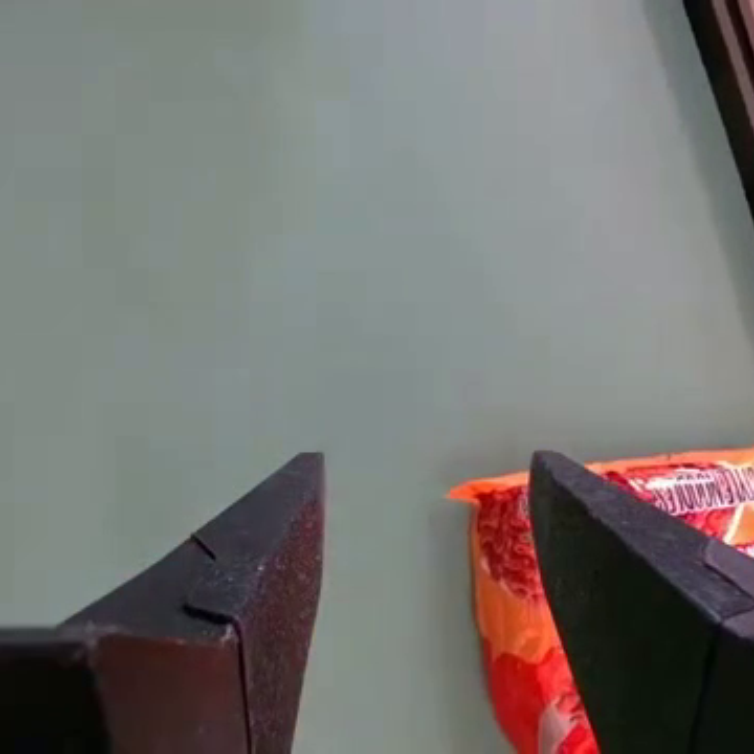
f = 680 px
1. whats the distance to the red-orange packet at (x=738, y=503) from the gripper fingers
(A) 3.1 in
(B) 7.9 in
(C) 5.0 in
(B) 7.9 in
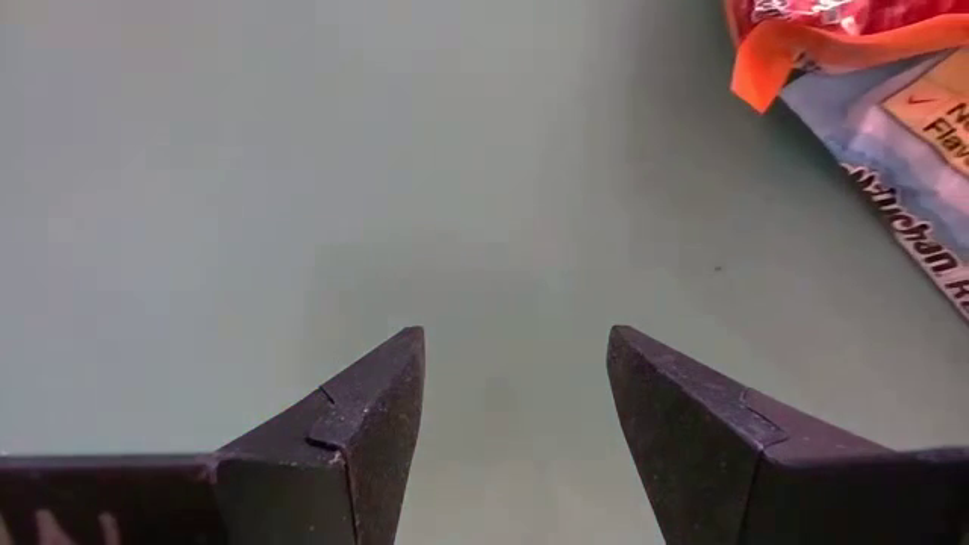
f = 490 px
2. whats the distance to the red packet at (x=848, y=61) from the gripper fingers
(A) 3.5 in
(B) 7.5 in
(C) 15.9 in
(A) 3.5 in
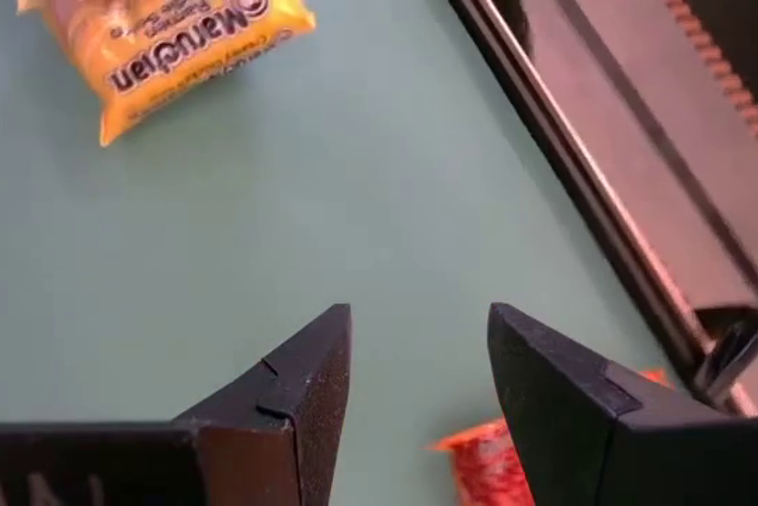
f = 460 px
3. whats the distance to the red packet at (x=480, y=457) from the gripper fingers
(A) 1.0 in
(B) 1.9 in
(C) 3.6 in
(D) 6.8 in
(D) 6.8 in
